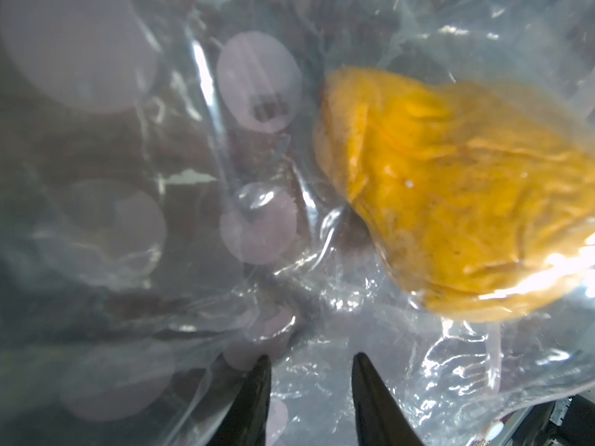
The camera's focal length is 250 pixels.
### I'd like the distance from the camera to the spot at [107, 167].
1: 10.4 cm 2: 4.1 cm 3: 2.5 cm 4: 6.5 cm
4

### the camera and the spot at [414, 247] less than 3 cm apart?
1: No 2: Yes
1

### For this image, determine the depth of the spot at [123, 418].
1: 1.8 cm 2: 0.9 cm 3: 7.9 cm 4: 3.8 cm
3

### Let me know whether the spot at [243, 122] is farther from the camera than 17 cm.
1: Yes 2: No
2

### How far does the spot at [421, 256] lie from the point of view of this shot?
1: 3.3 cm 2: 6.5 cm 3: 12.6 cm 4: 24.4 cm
2

